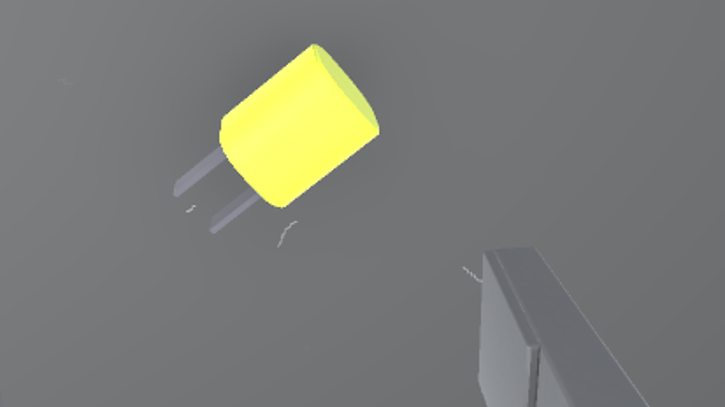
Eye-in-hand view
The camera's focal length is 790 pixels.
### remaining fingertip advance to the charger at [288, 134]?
68 mm.

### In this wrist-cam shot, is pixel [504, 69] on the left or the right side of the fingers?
Right.

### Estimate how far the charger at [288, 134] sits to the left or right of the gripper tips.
Right 7 mm.

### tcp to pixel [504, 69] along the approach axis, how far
95 mm.

